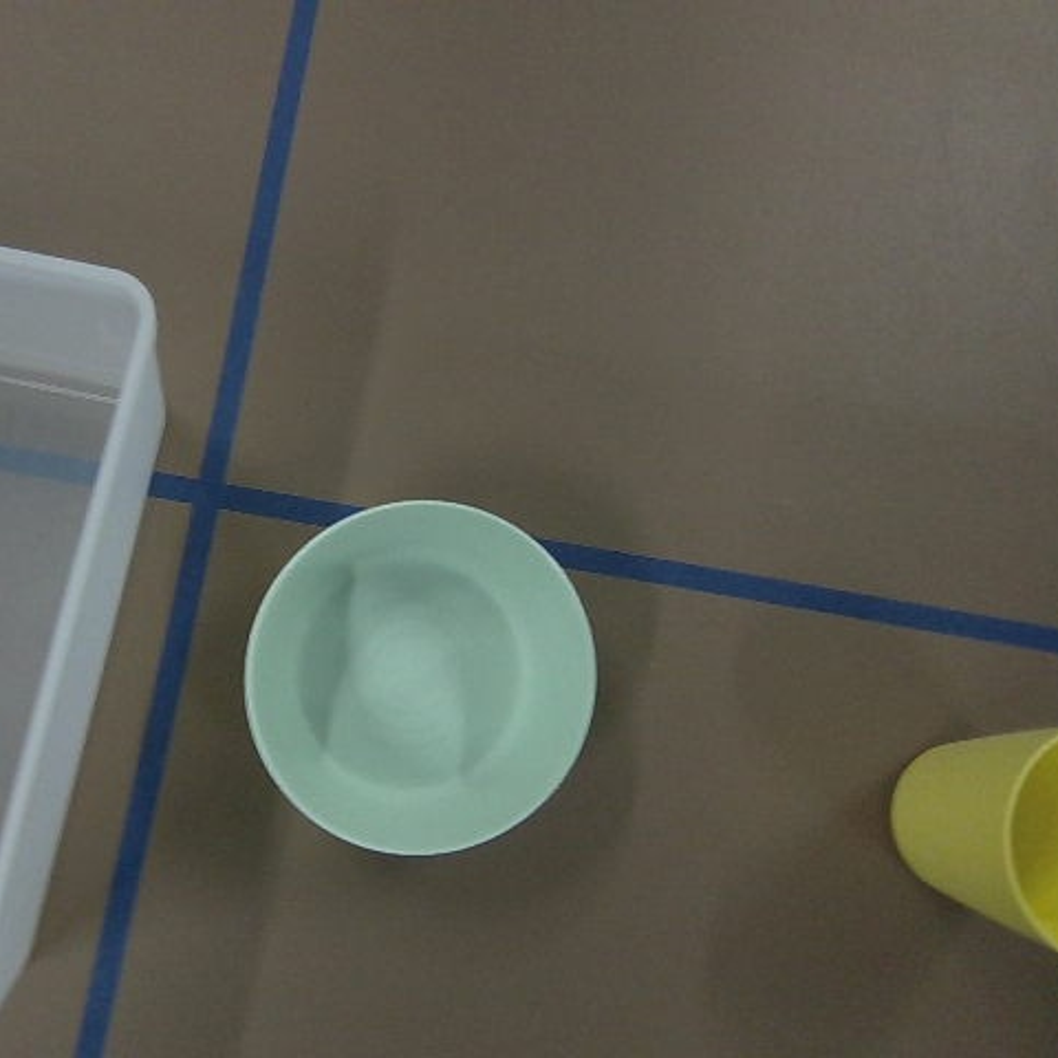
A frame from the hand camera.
If the right half of the photo were blacked out, could you still see the yellow cup?
Answer: no
Would the yellow cup survive a crop that discards the right half of the image?
Answer: no
